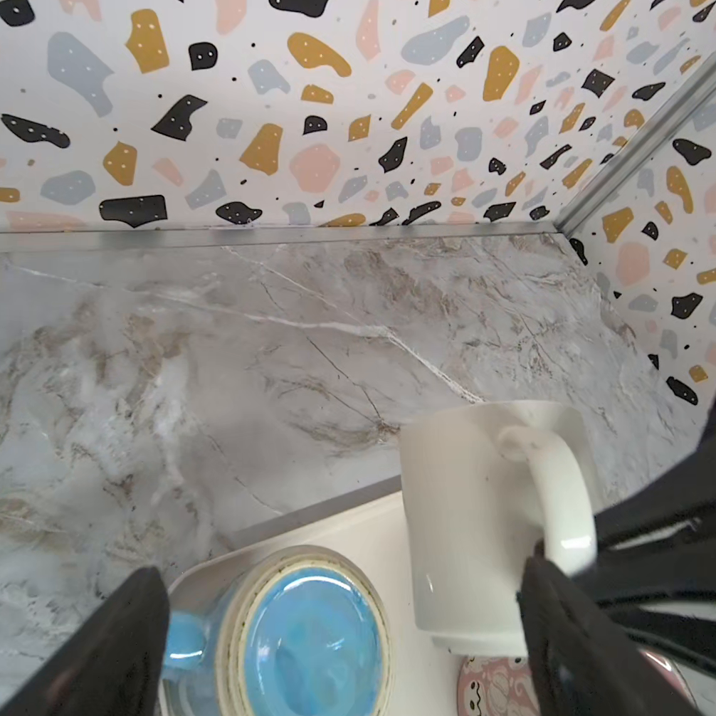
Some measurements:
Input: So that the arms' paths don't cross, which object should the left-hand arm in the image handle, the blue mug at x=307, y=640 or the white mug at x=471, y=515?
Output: the blue mug
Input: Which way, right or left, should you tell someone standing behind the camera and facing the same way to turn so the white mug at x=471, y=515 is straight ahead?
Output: right
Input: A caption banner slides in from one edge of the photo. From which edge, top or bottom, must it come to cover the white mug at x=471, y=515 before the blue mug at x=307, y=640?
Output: top
